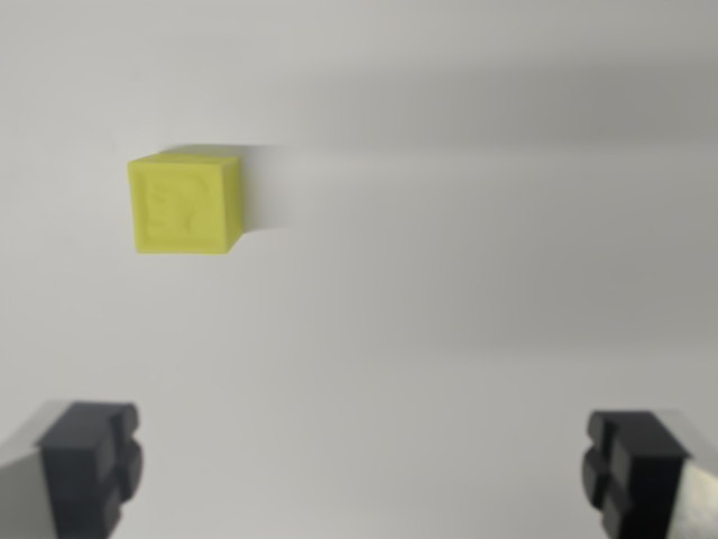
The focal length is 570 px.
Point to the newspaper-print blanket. no newspaper-print blanket in view
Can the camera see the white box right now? no
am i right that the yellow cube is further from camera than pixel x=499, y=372 no
